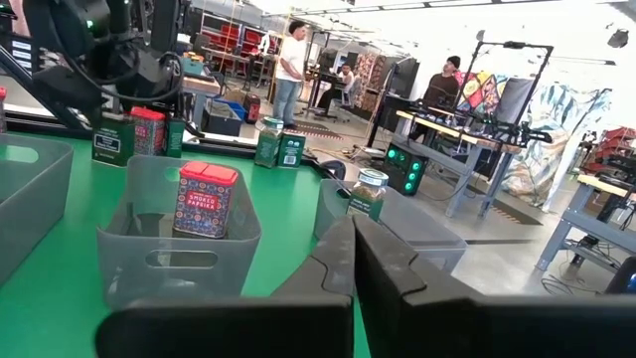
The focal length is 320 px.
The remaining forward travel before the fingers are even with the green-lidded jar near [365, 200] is 351 mm.
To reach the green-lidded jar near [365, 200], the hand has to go right.
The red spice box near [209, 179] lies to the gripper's left.
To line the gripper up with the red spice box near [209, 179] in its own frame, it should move 124 mm left and 64 mm down.
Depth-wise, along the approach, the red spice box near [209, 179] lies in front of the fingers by 220 mm.
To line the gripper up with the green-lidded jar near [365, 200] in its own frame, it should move 62 mm right and 148 mm down.
